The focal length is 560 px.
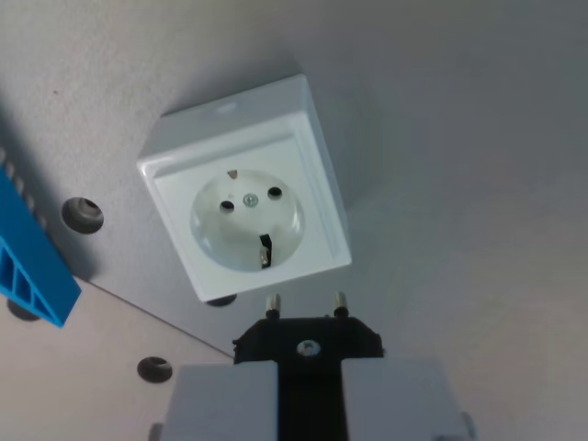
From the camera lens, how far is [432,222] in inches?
9.86

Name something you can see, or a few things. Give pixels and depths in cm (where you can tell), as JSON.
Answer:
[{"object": "grey table", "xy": [478, 138], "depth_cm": 23.3}, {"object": "black plug", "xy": [308, 342]}]

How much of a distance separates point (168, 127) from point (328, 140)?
6.3cm

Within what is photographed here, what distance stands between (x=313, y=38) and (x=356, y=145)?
4.5 cm

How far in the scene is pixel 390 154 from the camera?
9.28 inches

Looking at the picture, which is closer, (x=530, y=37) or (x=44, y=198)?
(x=530, y=37)

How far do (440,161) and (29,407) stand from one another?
24.0 centimetres

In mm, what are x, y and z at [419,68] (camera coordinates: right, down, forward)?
(46, -60, 220)

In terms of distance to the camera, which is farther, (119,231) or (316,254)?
(119,231)

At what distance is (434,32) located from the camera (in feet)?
0.70

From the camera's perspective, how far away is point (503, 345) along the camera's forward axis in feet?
0.93

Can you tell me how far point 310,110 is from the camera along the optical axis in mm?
200

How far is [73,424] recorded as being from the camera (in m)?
0.30

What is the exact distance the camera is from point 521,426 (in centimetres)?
30.9

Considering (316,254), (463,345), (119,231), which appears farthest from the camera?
(463,345)

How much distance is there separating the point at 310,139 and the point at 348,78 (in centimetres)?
4.9

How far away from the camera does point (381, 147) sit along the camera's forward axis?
23.4 centimetres

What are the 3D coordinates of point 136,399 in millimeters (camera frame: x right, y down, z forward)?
(-83, 89, 297)
